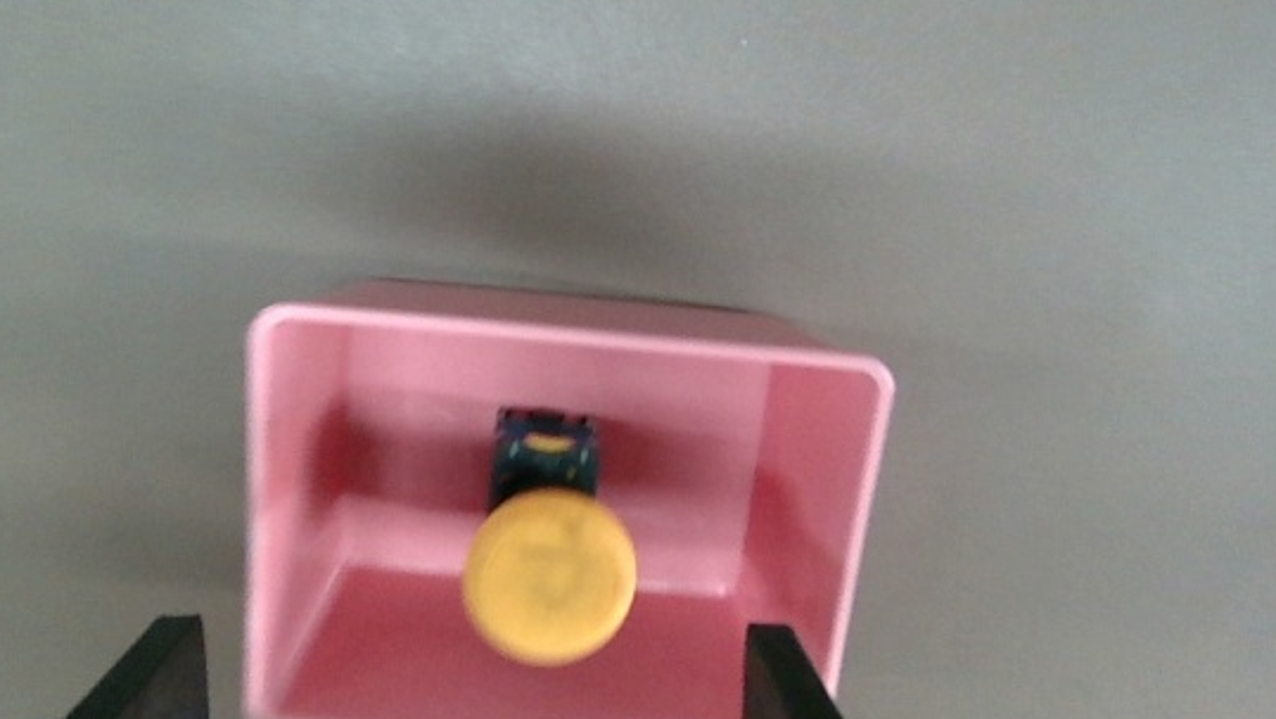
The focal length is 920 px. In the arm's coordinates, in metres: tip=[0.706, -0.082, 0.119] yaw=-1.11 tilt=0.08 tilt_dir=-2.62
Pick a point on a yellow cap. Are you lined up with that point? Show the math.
Yellow cap: pixel (551, 568)
Going straight down, the gripper lands at: (493, 543)
Gap right in the image ≈ 0.012 m
Gap up in the image ≈ -0.005 m
Image right, in the arm's axes = (cos(yaw), sin(yaw)) = (cos(-1.11), sin(-1.11)) = (0.445, -0.896)
Image up, in the arm's axes = (-sin(yaw), cos(yaw)) = (0.896, 0.445)
Move = gap right × image right + gap up × image up = 0.012 × (0.445, -0.896) + (-0.005) × (0.896, 0.445) = (0.001, -0.013) m
New position = tip + move = (0.706, -0.082) + (0.001, -0.013) = (0.707, -0.095) m
Length of the move = √(0.001² + (-0.013)²) = 0.013 m
Lined up (within 0.02 m)? 0.013 < 0.02, so yes
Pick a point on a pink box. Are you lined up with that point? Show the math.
Pink box: pixel (741, 433)
Going straight down, the gripper lands at: (493, 543)
Gap right in the image ≈ 0.072 m
Gap up in the image ≈ -0.001 m
Image right, in the arm's axes = (cos(yaw), sin(yaw)) = (cos(-1.11), sin(-1.11)) = (0.445, -0.896)
Image up, in the arm's axes = (-sin(yaw), cos(yaw)) = (0.896, 0.445)
Move = gap right × image right + gap up × image up = 0.072 × (0.445, -0.896) + (-0.001) × (0.896, 0.445) = (0.031, -0.065) m
New position = tip + move = (0.706, -0.082) + (0.031, -0.065) = (0.737, -0.147) m
Length of the move = √(0.031² + (-0.065)²) = 0.072 m
Lined up (within 0.02 m)? 0.072 ≥ 0.02, so no
